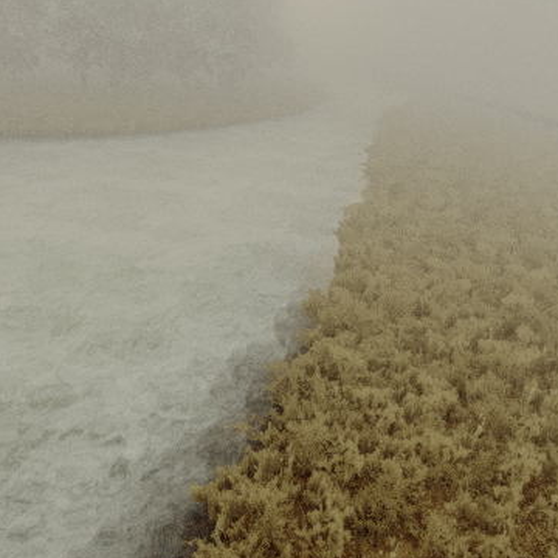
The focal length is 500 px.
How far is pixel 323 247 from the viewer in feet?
42.5

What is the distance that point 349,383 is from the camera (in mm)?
7502

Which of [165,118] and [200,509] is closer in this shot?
[200,509]

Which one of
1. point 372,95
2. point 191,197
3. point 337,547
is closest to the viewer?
point 337,547

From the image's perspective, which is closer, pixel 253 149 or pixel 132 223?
pixel 132 223

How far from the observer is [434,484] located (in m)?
5.78

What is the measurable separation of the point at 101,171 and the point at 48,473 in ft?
48.5

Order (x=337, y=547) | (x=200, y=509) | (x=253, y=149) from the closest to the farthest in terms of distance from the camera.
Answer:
1. (x=337, y=547)
2. (x=200, y=509)
3. (x=253, y=149)

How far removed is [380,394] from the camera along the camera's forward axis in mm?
6686

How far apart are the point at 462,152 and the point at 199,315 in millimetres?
18730

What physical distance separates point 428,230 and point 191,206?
7606 millimetres

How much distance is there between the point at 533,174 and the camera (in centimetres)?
1889

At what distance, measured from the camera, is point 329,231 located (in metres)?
14.1

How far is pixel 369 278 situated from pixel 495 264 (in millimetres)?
3377

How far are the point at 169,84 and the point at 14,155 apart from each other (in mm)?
24252

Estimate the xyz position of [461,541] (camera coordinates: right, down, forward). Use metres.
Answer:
(1.86, 2.66, 4.86)

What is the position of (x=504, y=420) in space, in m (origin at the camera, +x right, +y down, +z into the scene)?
(3.07, 1.92, 6.37)

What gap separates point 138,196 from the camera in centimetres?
1711

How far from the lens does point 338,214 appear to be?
1543 centimetres

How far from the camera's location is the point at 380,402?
6939 millimetres

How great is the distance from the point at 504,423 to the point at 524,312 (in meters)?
3.00
